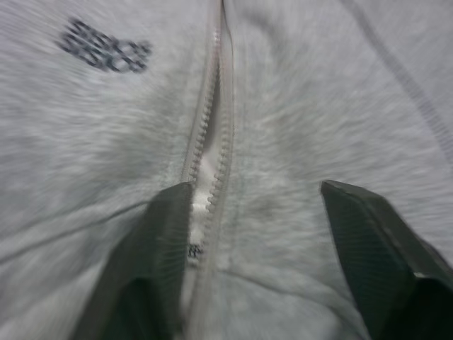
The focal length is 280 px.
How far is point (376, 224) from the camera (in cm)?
7.2
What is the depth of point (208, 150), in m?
0.125
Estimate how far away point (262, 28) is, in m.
0.144
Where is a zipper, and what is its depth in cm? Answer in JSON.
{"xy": [202, 244], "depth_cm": 10.2}
